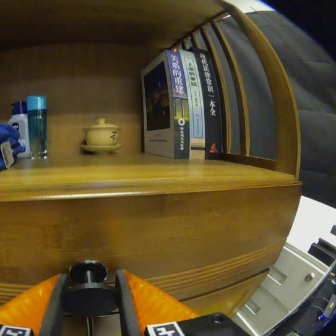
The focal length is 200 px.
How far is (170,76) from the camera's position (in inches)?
13.69

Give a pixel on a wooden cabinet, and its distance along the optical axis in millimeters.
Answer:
(78,237), 129 millimeters

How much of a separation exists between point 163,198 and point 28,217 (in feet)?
0.335

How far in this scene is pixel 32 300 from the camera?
73mm

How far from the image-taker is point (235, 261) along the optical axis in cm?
20.6

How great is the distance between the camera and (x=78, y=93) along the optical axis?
447 millimetres

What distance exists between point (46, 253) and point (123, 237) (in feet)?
0.202

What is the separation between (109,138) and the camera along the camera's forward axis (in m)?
0.399

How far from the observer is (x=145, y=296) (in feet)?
0.329

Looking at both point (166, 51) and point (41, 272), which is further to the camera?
point (166, 51)

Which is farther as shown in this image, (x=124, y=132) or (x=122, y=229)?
(x=124, y=132)

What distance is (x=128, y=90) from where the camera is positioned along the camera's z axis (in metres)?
0.503

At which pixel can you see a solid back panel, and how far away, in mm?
(66, 88), 432 mm

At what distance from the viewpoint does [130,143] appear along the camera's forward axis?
0.515 meters

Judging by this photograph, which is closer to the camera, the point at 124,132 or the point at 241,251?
the point at 241,251

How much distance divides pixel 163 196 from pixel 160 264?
0.072 m

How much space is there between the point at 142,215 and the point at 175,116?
251 millimetres

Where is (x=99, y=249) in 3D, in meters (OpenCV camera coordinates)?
(-0.049, 0.071, 0.137)

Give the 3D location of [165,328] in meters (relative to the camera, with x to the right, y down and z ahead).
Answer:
(0.008, 0.076, 0.061)
